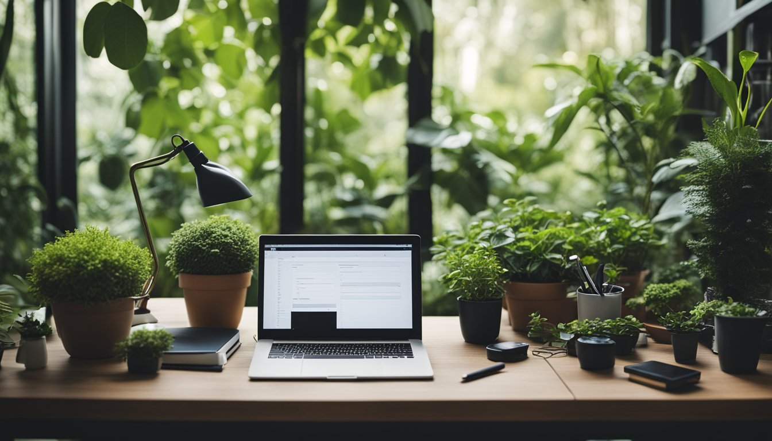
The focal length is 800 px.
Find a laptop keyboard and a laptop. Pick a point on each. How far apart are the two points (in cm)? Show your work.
Laptop keyboard: pixel (340, 351), depth ≈ 154.5 cm
Laptop: pixel (340, 307), depth ≈ 161.1 cm
Gap in the image plane ≈ 7.7 cm
Depth gap = 161.1 - 154.5 = 6.6 cm
Total distance = √(gap in the image plane² + depth gap²) = √(7.7² + 6.6²) = 10.1 cm
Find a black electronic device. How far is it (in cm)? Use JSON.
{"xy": [662, 375], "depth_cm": 135.7}
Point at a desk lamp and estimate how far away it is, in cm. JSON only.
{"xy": [209, 194], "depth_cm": 155.9}
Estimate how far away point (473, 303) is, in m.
1.61
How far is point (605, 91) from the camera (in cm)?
185.4
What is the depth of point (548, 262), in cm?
168.0
